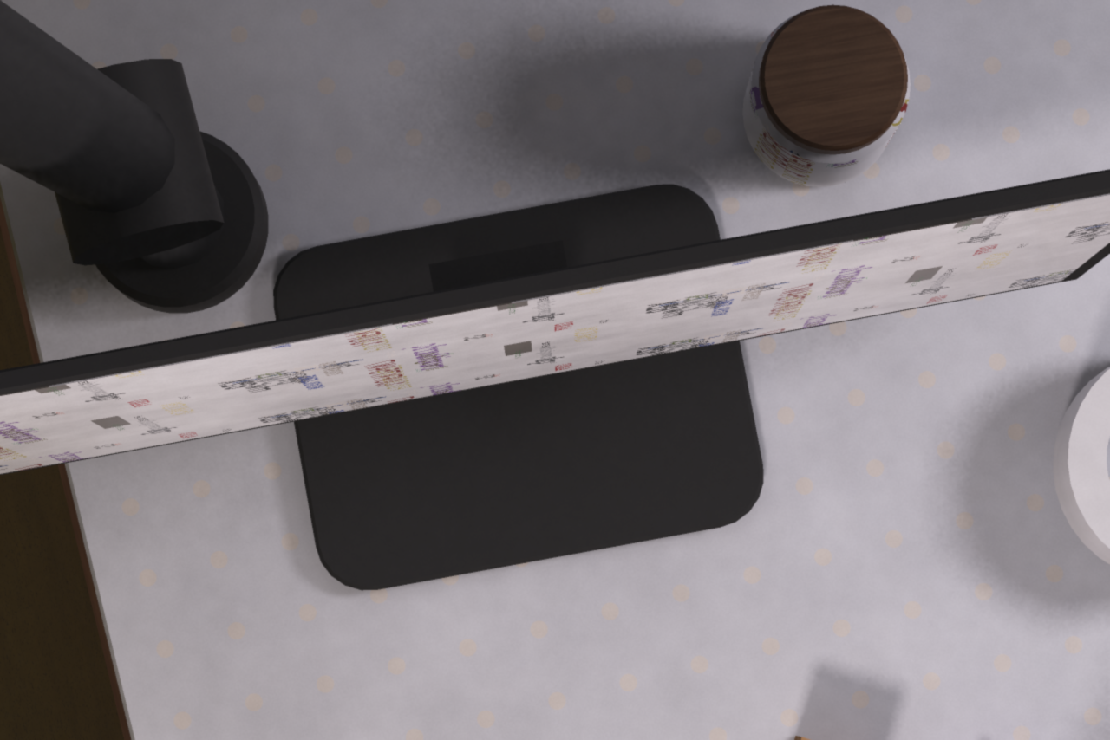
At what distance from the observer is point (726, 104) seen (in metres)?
1.628

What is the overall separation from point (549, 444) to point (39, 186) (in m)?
0.281

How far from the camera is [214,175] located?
1590 millimetres

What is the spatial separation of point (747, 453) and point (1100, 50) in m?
0.266

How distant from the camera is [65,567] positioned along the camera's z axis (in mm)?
2359

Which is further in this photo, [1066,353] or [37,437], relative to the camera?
[1066,353]

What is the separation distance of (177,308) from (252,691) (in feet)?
0.621

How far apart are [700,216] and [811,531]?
0.163m

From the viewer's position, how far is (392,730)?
5.248ft

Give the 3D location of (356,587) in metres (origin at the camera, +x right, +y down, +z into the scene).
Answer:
(-0.096, 0.105, 1.598)

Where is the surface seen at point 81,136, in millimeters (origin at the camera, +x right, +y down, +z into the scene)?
(-178, -88, 1245)

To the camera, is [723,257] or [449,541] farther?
[449,541]

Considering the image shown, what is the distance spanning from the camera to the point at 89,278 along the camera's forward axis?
1.621 metres

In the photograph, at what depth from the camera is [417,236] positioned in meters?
1.612

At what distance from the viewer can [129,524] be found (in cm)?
160.9

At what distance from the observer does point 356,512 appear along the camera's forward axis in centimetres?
159.9

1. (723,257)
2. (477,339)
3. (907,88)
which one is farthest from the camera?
(907,88)
